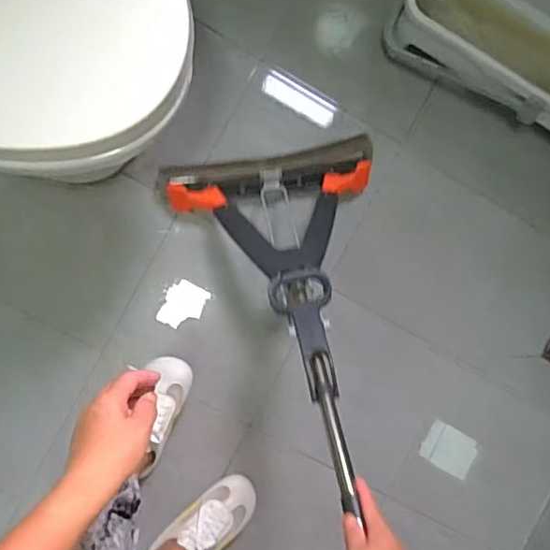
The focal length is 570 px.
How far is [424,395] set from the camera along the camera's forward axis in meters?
1.135

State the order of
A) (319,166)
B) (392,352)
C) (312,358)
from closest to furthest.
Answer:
(312,358) → (319,166) → (392,352)

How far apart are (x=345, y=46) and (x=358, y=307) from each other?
48.4cm

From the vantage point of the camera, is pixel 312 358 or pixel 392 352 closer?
pixel 312 358

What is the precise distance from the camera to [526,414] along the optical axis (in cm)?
112.5

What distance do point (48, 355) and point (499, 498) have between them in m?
0.910

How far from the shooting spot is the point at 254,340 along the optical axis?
106.8cm

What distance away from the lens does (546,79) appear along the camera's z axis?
109.1 cm

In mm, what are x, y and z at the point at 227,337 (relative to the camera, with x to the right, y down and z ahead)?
(-89, 121, 1086)

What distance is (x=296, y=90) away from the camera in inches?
41.93

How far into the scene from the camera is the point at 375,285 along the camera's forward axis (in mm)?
1120

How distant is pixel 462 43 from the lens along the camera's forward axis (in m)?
0.943

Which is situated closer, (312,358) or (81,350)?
(312,358)

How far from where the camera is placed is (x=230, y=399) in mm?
1078

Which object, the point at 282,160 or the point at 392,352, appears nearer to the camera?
the point at 282,160

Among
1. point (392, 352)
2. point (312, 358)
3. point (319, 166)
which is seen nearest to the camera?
point (312, 358)

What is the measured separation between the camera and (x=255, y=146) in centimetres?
110.1

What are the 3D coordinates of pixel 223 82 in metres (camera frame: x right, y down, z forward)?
(-0.091, -0.341, 1.051)

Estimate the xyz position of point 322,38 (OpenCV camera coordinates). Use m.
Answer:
(0.089, -0.427, 1.072)

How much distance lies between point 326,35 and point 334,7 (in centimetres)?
4.7

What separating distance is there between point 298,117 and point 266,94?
0.074 metres

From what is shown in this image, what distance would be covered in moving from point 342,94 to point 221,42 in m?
0.240

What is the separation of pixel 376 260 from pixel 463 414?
1.194ft
